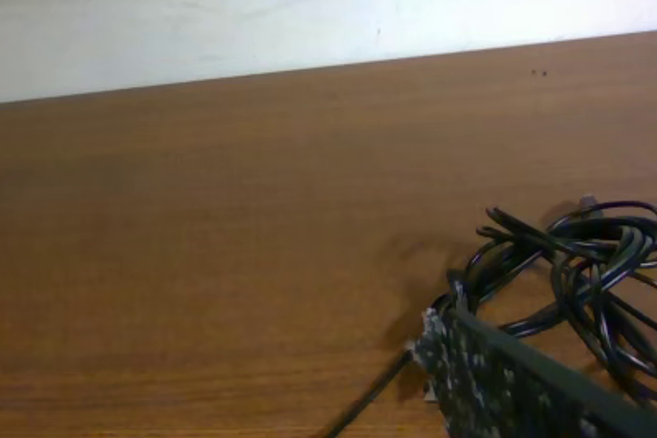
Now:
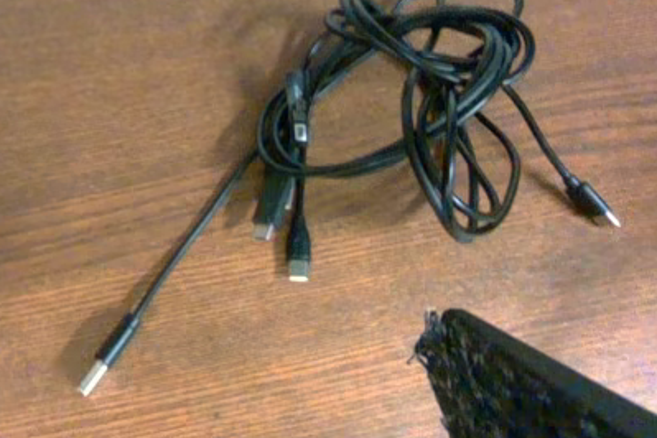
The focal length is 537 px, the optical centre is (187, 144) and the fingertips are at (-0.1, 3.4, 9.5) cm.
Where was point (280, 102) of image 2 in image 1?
[443, 301]
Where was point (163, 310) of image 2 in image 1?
out of view
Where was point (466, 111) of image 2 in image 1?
[610, 278]
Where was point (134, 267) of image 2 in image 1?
[310, 421]
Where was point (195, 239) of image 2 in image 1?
[367, 404]
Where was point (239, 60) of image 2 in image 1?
[405, 273]
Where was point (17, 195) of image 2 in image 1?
[213, 352]
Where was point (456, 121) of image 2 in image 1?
[601, 287]
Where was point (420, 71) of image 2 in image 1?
[566, 258]
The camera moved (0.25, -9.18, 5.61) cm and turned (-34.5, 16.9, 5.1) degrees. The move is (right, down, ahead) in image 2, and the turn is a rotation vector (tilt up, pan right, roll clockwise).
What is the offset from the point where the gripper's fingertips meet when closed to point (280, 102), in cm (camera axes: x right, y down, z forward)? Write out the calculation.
Match in image 1: (443, 301)
Lens distortion: small
Corrected for the turn = (443, 301) rotated by (34.5, -16.9, -5.1) degrees = (265, -49)
Parallax in y = -49 - 102 = -151 px
Pixels from centre = -49 - 144 = -193 px
Depth = (focal length * move down - pixels from centre * move ahead) / parallax = (537 * (-9.18) - (-193) * 5.61) / (-151) = (-4929.66 - (-1082.73)) / (-151) = -3846.93 / (-151) = 25.5 cm
Right of the camera = (x - centre x) * depth / focal length = (280 - 187) * 25.5 / 537 = 4.4 cm
Down from the camera = (y - centre y) * depth / focal length = (102 - 144) * 25.5 / 537 = -2.0 cm
Offset = (right, down, depth) - fingertips = (4.4, -2.0, 25.5) - (-0.1, 3.4, 9.5) = (4.5, -5.4, 16.0) cm
Between the fingers? no
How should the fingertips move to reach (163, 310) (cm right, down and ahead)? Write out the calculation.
Match in image 1: out of view, so can't triangulate
Depth ~ 22.4 cm
Right of the camera = (x - centre x) * depth / focal length = (163 - 187) * 22.4 / 537 = -1.0 cm
Down from the camera = (y - centre y) * depth / focal length = (310 - 144) * 22.4 / 537 = 6.9 cm
Offset = (right, down, depth) - fingertips = (-1.0, 6.9, 22.4) - (-0.1, 3.4, 9.5) = (-0.9, 3.5, 12.9) cm
Between the fingers? no
